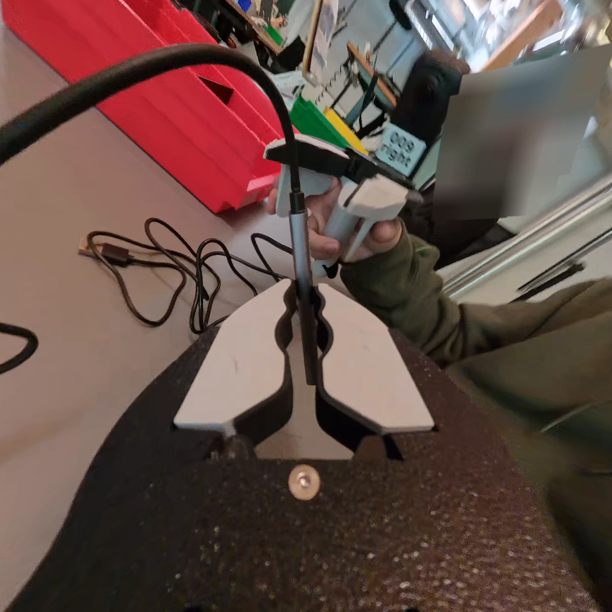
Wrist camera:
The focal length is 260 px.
Out of the spot at pixel (x=30, y=203) and the hub at (x=300, y=243), the one further from the camera is the spot at pixel (x=30, y=203).
Of the pale beige table at (x=66, y=185) and the red bin at (x=165, y=99), the shallower in depth is the pale beige table.
The distance between the lens and the spot at pixel (x=22, y=332) is 5.2 inches.
For the spot at pixel (x=379, y=86) versus the spot at pixel (x=430, y=343), the deeper object is the spot at pixel (x=379, y=86).
